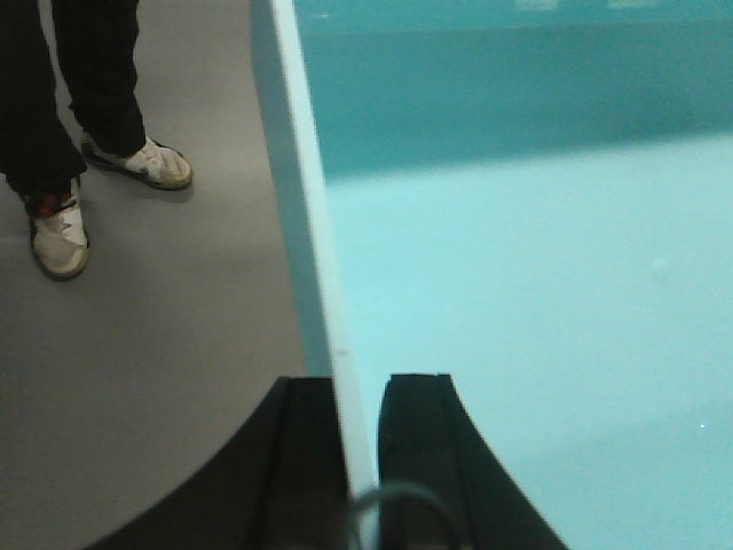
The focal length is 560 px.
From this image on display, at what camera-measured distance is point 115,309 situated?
3.904ft

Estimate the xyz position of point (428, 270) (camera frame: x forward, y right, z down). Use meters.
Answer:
(0.217, 0.029, 0.008)

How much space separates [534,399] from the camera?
20.6 centimetres

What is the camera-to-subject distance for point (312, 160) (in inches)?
5.11

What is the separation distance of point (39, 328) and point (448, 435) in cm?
126.0

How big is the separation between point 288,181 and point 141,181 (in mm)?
1266

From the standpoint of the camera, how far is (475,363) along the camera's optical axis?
20.1 centimetres

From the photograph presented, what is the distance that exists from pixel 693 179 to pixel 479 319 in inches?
4.80

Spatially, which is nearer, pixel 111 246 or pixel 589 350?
pixel 589 350

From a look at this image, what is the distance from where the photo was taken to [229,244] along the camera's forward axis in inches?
51.56

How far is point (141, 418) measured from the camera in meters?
1.116

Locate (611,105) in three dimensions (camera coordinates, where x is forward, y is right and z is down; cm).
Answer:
(24.7, 11.2, -6.2)

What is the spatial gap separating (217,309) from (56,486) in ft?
1.433

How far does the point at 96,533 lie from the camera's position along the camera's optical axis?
1.038m

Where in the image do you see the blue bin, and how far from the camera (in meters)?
(515,287), 0.216 meters

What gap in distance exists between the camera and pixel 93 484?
1064 mm

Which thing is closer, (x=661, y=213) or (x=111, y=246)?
(x=661, y=213)

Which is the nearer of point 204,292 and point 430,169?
point 430,169
